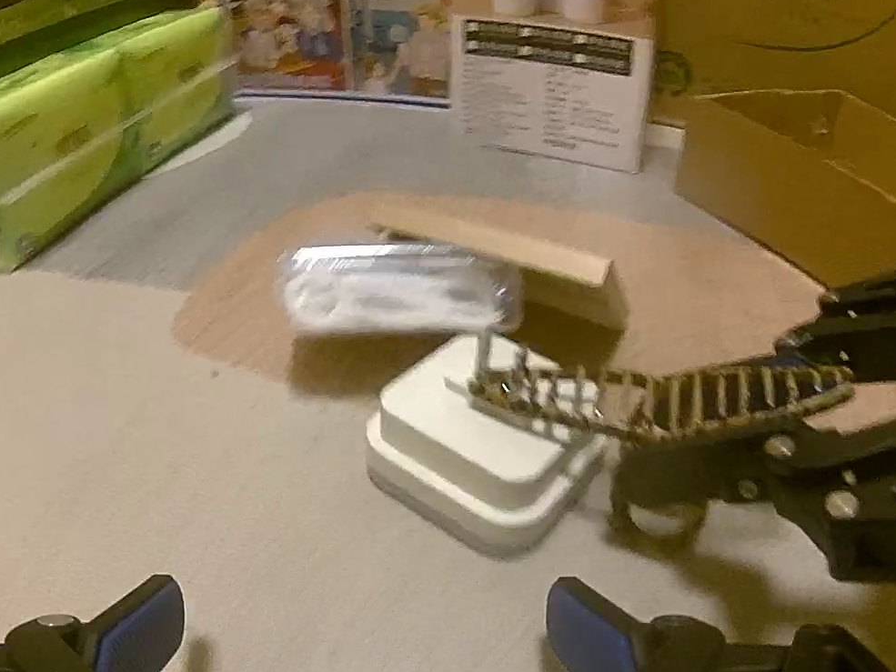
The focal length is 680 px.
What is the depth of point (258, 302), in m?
0.29
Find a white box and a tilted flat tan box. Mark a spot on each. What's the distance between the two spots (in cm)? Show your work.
White box: pixel (477, 464), depth ≈ 18.0 cm
Tilted flat tan box: pixel (568, 282), depth ≈ 21.6 cm
Offset in the image plane ≈ 6.9 cm
Depth offset = 21.6 − 18.0 = 3.6 cm
Straight-line distance = √(offset in the image plane² + depth offset²) = √(6.9² + 3.6²) = 7.8 cm
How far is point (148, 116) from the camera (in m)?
0.40
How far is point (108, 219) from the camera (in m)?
0.37
